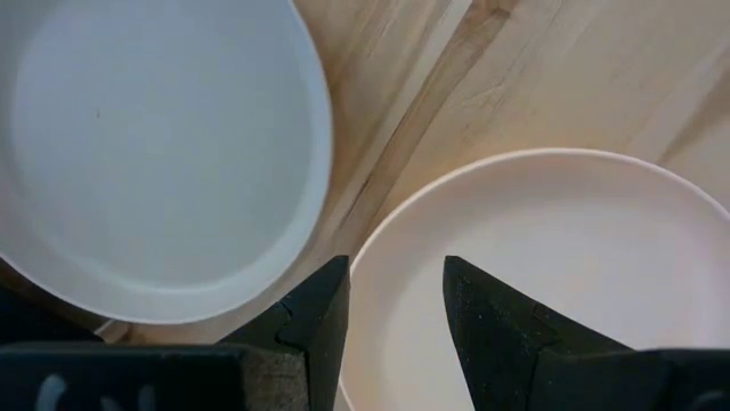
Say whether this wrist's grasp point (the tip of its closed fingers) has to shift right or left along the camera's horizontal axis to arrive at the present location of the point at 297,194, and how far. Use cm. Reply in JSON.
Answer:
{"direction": "left", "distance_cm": 4.4}

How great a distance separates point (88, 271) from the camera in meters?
0.194

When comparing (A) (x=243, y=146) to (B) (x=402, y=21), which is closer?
(B) (x=402, y=21)

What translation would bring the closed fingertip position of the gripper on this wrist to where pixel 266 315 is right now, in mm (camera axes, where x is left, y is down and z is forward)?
(29, 1, -40)

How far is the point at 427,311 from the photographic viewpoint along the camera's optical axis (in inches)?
7.37

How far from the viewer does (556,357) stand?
0.181 feet

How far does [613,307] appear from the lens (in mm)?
178

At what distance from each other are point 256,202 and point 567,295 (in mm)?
157

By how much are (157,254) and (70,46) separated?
10.4 cm

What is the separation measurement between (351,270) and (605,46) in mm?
139

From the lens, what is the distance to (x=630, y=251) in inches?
6.66

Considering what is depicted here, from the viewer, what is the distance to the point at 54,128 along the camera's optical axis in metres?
0.177

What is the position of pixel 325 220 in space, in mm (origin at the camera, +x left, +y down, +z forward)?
(20, 6, 179)

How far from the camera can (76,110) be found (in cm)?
17.4

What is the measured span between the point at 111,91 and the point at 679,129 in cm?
25.1

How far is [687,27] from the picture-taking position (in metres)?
0.142

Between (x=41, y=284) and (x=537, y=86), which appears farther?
(x=41, y=284)

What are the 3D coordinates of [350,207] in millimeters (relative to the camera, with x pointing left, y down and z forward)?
(8, -1, 175)

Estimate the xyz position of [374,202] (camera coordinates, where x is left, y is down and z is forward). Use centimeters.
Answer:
(-0.3, -0.3, 17.4)

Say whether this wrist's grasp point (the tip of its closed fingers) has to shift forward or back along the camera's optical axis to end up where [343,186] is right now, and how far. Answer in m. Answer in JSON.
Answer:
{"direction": "forward", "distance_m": 0.064}

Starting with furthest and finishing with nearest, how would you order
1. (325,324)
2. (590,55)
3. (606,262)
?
(606,262)
(590,55)
(325,324)

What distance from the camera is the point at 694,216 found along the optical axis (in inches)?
6.03

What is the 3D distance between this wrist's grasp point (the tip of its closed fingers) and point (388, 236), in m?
0.053

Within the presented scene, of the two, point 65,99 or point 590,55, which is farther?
point 65,99

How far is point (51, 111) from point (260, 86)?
0.344 ft

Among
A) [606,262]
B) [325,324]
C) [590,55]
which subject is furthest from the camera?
[606,262]

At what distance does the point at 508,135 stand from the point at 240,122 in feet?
0.393
